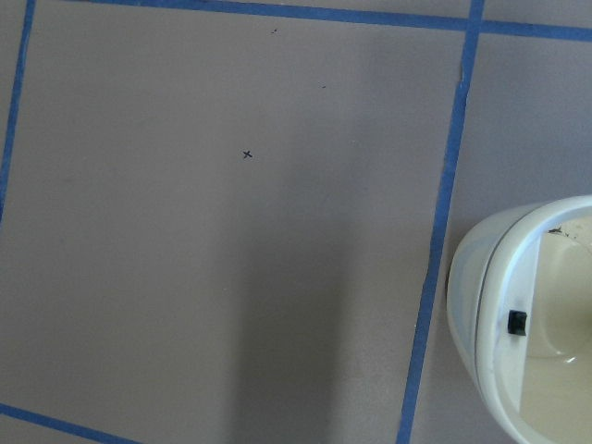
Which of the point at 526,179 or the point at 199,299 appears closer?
the point at 526,179

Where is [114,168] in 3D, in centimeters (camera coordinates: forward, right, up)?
(39.0, -16.7, 4.7)

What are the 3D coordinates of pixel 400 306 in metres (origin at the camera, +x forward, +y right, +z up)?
(0.346, 0.084, -0.070)

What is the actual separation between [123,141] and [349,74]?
209 millimetres

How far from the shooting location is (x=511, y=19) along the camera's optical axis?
33.2 cm

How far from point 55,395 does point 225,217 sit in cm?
23.6

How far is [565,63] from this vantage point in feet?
1.065

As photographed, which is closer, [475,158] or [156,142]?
[475,158]

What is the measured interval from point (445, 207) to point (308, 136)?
125 mm

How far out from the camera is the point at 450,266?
1.113ft

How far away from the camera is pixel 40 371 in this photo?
403 mm

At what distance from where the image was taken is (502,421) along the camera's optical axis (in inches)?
8.02

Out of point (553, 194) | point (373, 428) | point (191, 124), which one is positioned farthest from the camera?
point (191, 124)

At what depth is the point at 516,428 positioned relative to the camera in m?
0.202

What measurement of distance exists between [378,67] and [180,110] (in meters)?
0.174

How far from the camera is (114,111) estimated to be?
0.390 meters

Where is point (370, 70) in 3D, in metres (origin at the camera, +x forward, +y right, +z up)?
(0.350, 0.060, 0.123)

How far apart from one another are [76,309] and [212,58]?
0.260 metres

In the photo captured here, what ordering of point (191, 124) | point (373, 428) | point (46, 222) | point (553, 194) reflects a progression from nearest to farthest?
point (553, 194) < point (373, 428) < point (191, 124) < point (46, 222)

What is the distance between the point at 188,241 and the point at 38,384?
0.204 m

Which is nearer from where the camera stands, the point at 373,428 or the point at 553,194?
the point at 553,194

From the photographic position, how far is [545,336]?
0.324 metres

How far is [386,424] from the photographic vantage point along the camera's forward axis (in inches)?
13.69
